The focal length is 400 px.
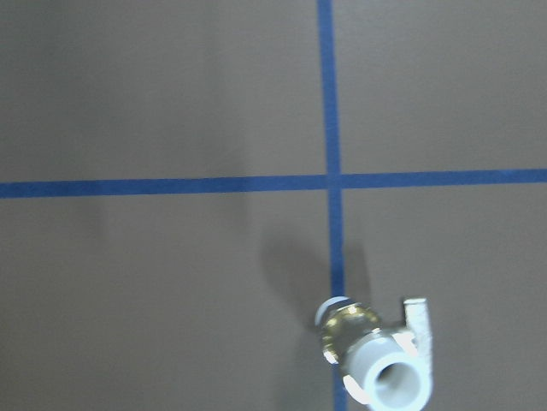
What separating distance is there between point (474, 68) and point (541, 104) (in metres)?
0.056

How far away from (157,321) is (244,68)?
17.7cm

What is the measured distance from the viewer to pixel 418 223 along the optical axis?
0.277 metres

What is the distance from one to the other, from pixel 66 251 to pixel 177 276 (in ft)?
0.238

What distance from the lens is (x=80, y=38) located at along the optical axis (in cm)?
24.8

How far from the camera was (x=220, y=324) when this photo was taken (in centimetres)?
26.9

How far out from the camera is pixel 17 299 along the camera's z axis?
255 millimetres

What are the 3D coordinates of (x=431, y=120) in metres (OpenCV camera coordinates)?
(0.108, -0.060, 0.273)

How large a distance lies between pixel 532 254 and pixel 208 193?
23.7cm

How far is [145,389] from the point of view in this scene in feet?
0.877

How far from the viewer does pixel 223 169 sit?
26.2 cm

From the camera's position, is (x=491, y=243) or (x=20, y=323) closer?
(x=20, y=323)

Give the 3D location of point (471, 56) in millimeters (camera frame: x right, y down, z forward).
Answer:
(136, -103, 272)

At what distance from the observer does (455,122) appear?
27.4 centimetres

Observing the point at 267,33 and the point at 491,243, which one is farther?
the point at 491,243

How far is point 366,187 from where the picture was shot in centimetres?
27.2

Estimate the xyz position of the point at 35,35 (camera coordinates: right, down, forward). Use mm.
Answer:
(-148, -107, 245)

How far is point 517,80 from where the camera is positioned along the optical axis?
276mm

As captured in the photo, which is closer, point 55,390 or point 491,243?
point 55,390

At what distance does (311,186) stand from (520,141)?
153 mm

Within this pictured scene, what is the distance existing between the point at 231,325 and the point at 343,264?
87 mm
